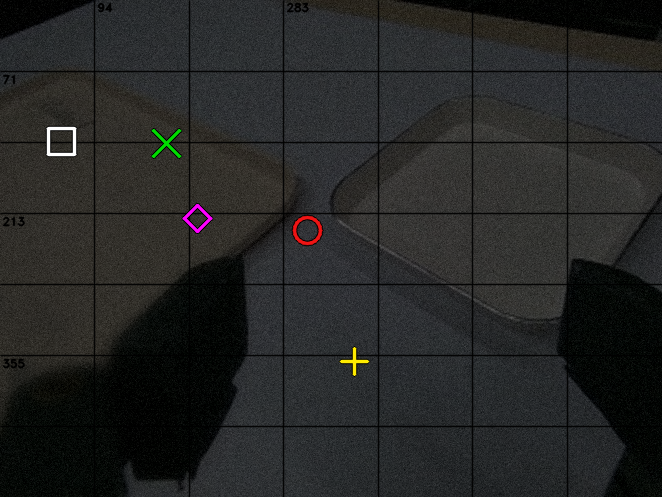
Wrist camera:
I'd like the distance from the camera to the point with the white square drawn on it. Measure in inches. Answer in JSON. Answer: {"result_in": 15.7}
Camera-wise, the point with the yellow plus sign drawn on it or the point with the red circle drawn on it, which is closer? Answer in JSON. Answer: {"result": "point with the yellow plus sign drawn on it"}
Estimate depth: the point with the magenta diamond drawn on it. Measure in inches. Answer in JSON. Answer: {"result_in": 11.6}
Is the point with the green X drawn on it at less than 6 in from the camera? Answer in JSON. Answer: {"result": false}
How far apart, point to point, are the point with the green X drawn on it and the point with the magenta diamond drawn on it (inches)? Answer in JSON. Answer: {"result_in": 4.0}
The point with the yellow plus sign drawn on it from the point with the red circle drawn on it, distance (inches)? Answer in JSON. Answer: {"result_in": 3.6}
